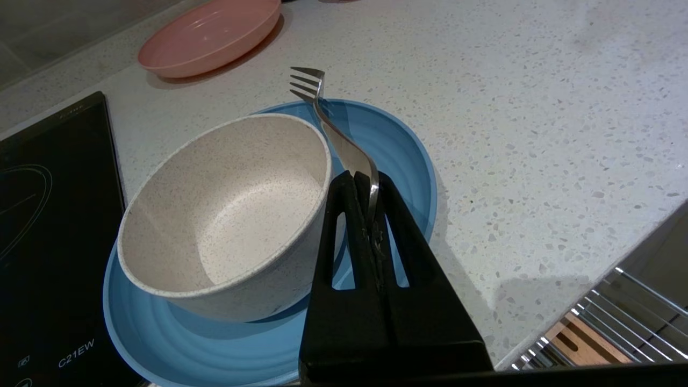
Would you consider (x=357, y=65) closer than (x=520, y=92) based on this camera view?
No

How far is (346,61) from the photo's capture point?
0.34 metres

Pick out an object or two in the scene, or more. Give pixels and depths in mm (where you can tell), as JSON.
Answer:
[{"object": "cream bowl", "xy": [225, 210], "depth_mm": 233}, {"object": "blue plate", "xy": [401, 155], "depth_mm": 217}, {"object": "metal fork", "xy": [335, 134]}, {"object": "pink dish", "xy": [209, 35], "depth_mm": 491}, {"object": "speckled countertop", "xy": [537, 134], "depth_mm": 216}, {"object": "black cooktop", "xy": [48, 242], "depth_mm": 277}]

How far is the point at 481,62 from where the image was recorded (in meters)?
0.28

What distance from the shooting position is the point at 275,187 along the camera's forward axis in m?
0.23

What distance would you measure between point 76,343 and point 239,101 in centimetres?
24.1

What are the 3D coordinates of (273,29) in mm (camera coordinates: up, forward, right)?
(218, 449, -88)

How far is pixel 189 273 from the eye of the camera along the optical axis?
0.668ft

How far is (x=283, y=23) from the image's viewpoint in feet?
1.50

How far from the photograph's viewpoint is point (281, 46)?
0.41m

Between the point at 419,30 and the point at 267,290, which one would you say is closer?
the point at 267,290

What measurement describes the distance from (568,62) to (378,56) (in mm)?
159

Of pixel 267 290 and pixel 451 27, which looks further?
pixel 451 27

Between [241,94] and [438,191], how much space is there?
9.56 inches

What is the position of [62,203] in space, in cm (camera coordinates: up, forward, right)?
(-0.5, 30.9, -25.0)

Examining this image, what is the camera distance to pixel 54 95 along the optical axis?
49.5 cm

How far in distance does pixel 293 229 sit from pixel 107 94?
417 mm

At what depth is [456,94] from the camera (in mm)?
264
